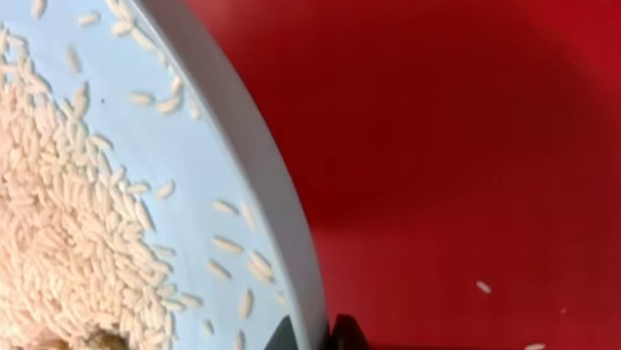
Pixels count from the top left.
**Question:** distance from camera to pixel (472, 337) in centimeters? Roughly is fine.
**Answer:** Close to 22 centimetres.

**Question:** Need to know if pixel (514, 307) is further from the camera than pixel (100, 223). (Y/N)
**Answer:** Y

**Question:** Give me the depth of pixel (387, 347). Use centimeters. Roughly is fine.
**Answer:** I'd say 23 centimetres.

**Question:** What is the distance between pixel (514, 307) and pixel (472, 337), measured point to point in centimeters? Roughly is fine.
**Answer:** Roughly 2 centimetres.

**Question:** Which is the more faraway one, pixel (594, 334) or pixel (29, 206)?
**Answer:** Pixel (594, 334) is the more distant one.

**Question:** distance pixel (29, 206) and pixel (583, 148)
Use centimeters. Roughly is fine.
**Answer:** Best guess: 18 centimetres.

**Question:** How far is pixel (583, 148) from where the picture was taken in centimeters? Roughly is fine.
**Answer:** 19 centimetres.

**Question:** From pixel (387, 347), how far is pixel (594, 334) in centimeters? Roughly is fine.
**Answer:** I get 8 centimetres.

